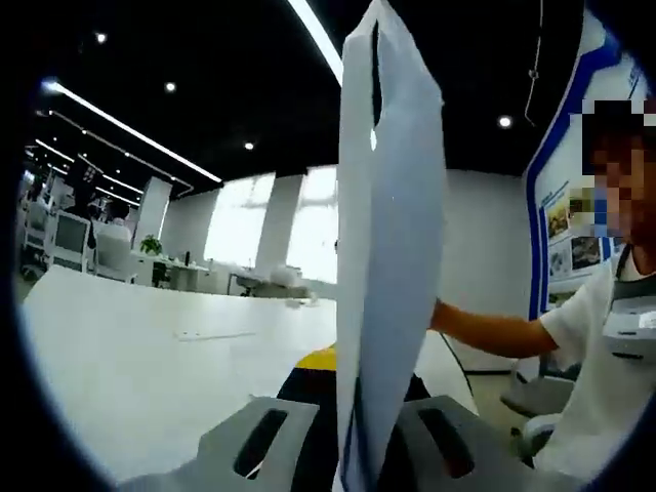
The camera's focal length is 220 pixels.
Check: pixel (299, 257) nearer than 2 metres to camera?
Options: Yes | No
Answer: No
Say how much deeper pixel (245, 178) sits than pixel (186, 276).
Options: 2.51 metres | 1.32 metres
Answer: 1.32 metres
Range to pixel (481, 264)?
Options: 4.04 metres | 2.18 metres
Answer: 2.18 metres
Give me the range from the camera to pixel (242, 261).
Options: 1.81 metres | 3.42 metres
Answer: 3.42 metres
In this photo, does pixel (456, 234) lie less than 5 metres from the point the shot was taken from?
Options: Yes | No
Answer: Yes
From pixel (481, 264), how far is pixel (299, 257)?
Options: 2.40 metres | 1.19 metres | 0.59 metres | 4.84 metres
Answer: 2.40 metres
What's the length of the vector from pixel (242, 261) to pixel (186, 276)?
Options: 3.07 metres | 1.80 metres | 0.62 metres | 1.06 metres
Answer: 1.06 metres
